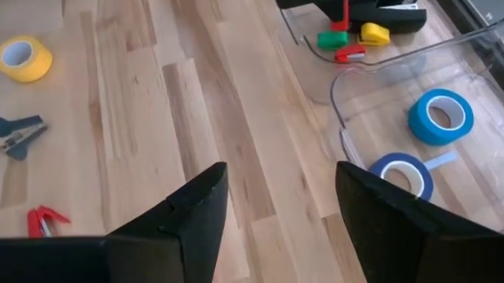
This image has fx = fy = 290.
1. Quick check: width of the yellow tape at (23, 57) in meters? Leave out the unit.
0.066
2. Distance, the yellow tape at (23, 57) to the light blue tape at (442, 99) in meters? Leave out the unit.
0.553
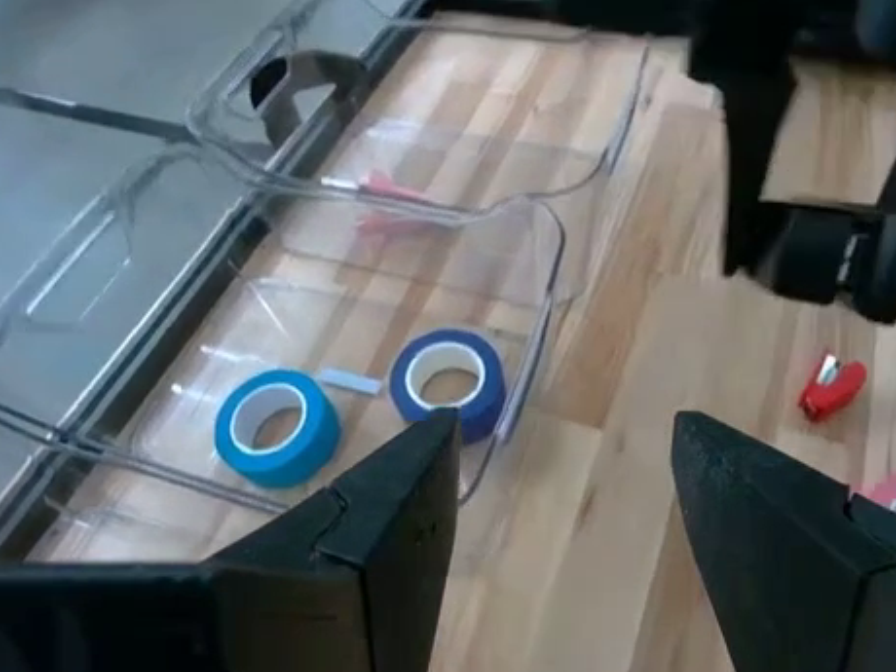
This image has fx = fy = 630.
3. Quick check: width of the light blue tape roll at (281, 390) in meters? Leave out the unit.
0.060
